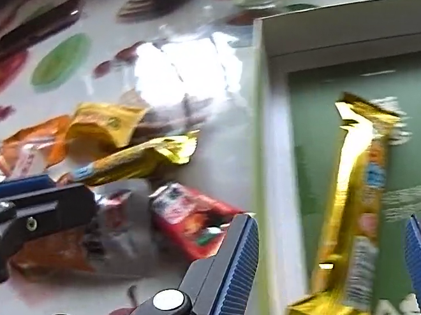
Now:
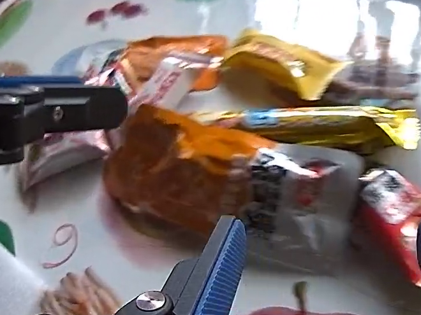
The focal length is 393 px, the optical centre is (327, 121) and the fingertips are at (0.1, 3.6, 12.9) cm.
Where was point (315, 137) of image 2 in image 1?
[121, 174]
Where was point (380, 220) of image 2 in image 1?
[166, 223]
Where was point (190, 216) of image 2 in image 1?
[56, 258]
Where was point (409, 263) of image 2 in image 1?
[192, 251]
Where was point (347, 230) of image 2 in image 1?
[150, 237]
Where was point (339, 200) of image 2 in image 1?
[139, 217]
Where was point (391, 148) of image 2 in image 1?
[175, 166]
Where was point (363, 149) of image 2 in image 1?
[156, 173]
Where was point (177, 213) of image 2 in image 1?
[48, 259]
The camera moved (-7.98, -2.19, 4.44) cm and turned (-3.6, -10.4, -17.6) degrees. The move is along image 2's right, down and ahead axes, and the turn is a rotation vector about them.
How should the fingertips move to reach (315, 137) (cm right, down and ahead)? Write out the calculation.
In image 1: (121, 174)
Lens distortion: too large to triangulate
Depth: about 18.2 cm
Right of the camera = (x - centre x) * depth / focal length = (315 - 327) * 18.2 / 393 = -0.6 cm
Down from the camera = (y - centre y) * depth / focal length = (137 - 121) * 18.2 / 393 = 0.7 cm
From the fingertips = (right, down, depth) - fingertips = (-0.6, 0.7, 18.2) - (0.1, 3.6, 12.9) = (-0.7, -2.9, 5.3) cm
Between the fingers? no
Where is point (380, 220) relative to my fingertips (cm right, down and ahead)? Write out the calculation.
In image 1: (166, 223)
Lens distortion: too large to triangulate
Depth: about 15.6 cm
Right of the camera = (x - centre x) * depth / focal length = (380 - 327) * 15.6 / 393 = 2.1 cm
Down from the camera = (y - centre y) * depth / focal length = (220 - 121) * 15.6 / 393 = 3.9 cm
From the fingertips = (right, down, depth) - fingertips = (2.1, 3.9, 15.6) - (0.1, 3.6, 12.9) = (2.0, 0.3, 2.7) cm
Between the fingers? no
